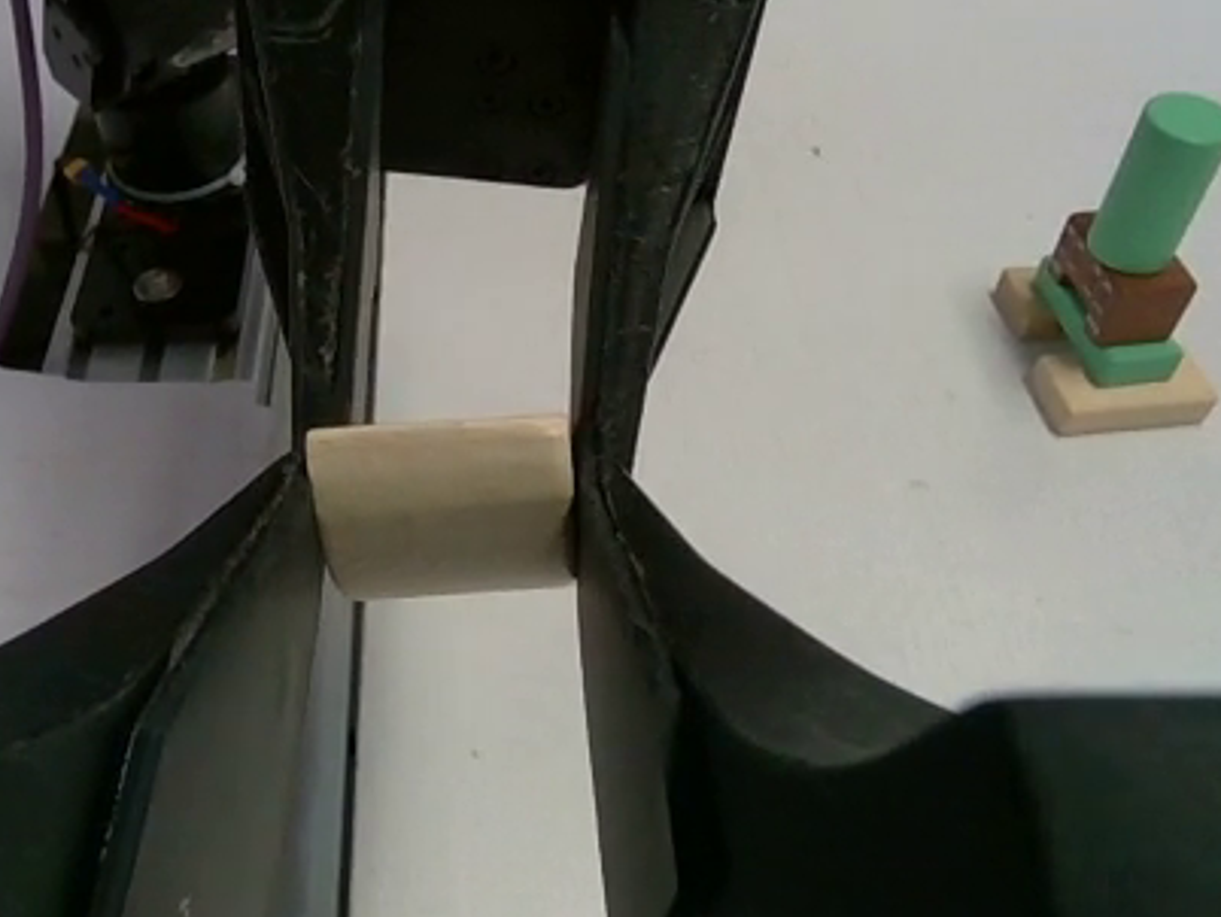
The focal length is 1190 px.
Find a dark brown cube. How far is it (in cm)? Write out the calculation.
Location: (1131, 305)
Edges: (1054, 258), (1176, 321)
Apparent span = sqrt((1176 - 1054)^2 + (321 - 258)^2) = 137 px
Real span ≈ 4.8 cm
Distance from the camera = focal length * real span / apparent span = 1190 * 4.8 / 137 = 41.7 cm
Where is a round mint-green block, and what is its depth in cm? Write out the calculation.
Location: (1179, 144)
Edges: (1116, 269), (1202, 97)
Apparent span = sqrt((1202 - 1116)^2 + (269 - 97)^2) = 192 px
Real span ≈ 6.5 cm
Distance from the camera = focal length * real span / apparent span = 1190 * 6.5 / 192 = 40.3 cm
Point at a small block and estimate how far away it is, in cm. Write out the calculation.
Location: (1079, 408)
Edges: (1034, 394), (1216, 394)
Apparent span = 1216 - 1034 = 182 px
Real span ≈ 6.6 cm
Distance from the camera = focal length * real span / apparent span = 1190 * 6.6 / 182 = 43.2 cm
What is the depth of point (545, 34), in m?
0.188
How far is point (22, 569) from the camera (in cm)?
41.8
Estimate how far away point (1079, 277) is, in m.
0.448
